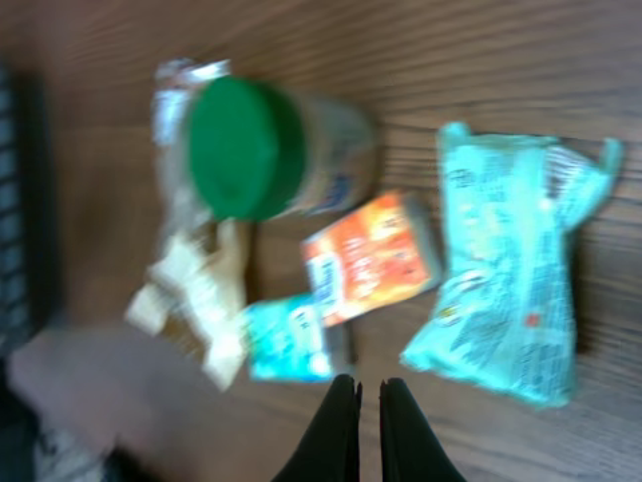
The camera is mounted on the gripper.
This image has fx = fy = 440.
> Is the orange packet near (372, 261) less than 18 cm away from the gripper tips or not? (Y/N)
Y.
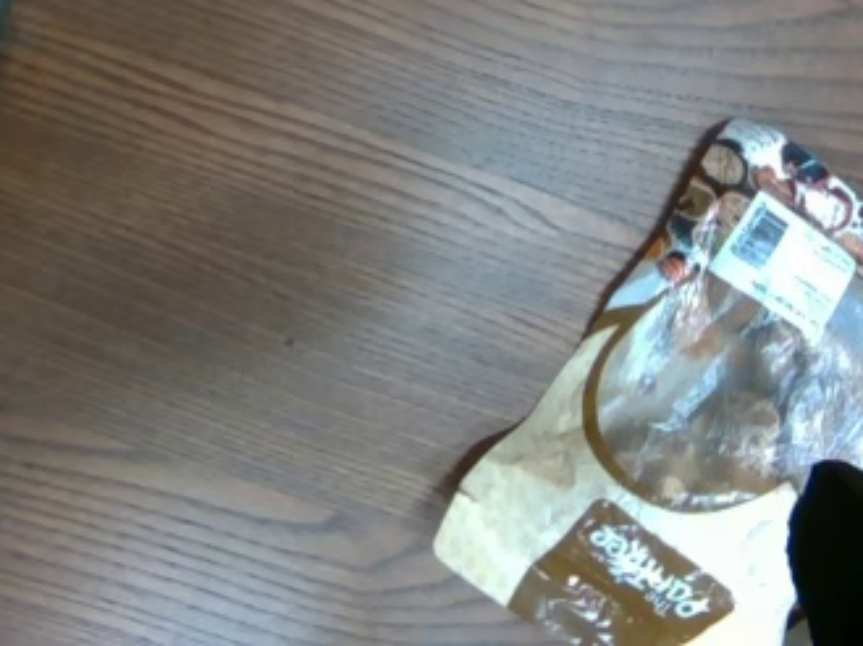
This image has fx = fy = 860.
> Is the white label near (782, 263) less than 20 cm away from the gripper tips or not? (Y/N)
N.
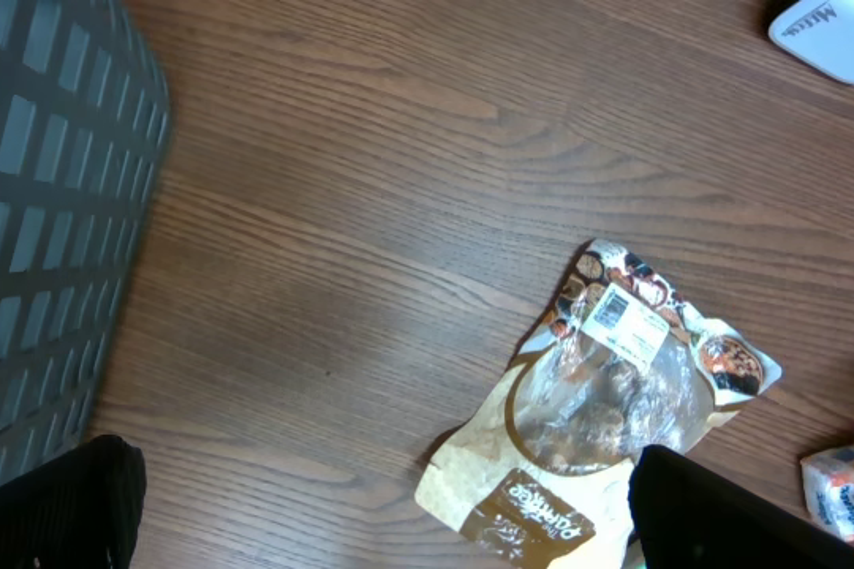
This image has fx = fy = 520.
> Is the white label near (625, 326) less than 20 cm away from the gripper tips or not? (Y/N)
N.
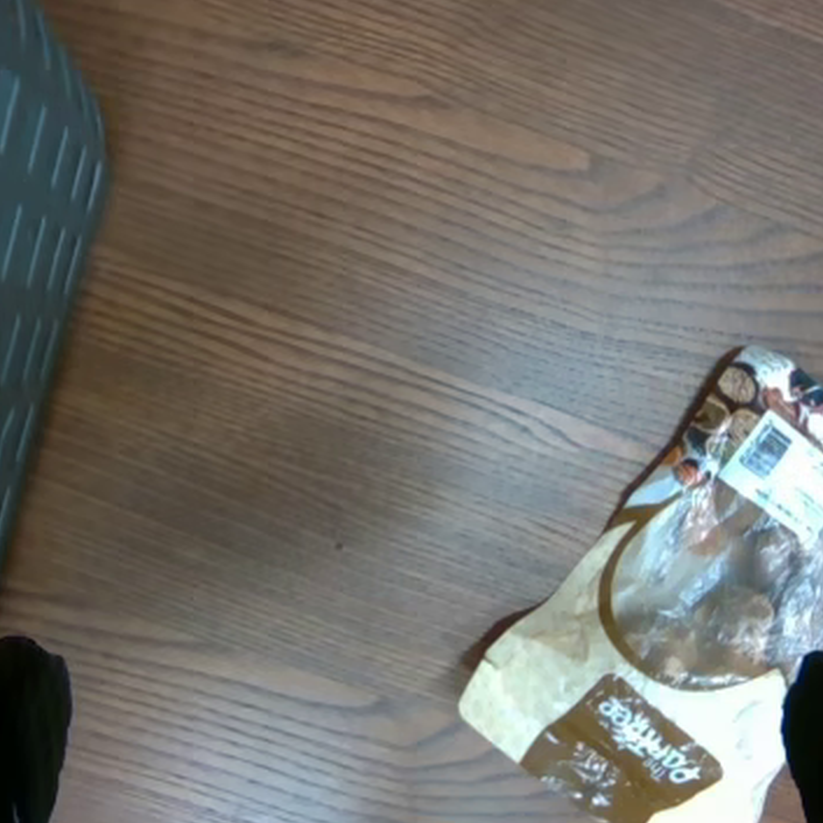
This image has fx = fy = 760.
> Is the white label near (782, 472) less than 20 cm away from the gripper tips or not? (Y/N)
N.
